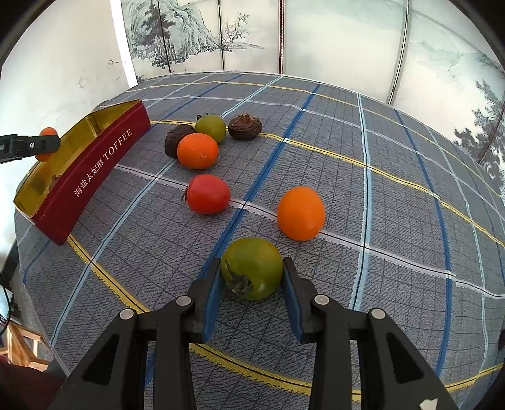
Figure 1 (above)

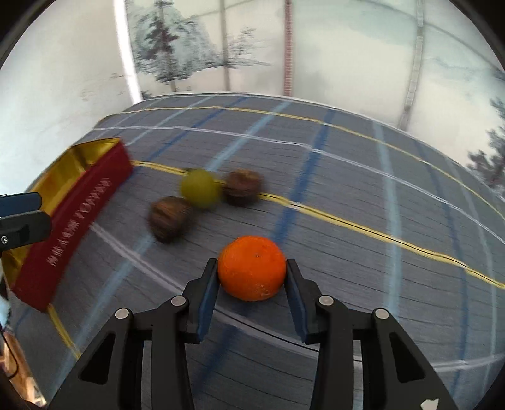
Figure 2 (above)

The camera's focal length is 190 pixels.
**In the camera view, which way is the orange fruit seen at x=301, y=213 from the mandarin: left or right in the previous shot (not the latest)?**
right

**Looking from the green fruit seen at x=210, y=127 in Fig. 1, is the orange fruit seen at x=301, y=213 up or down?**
down

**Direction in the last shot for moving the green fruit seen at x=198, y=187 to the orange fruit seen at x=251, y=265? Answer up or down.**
down

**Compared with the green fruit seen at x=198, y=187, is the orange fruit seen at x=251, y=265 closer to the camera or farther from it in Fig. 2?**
closer

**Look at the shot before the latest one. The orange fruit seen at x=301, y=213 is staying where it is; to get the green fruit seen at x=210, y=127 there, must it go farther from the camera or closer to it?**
closer

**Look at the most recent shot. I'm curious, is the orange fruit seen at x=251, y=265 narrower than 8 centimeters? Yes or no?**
Yes

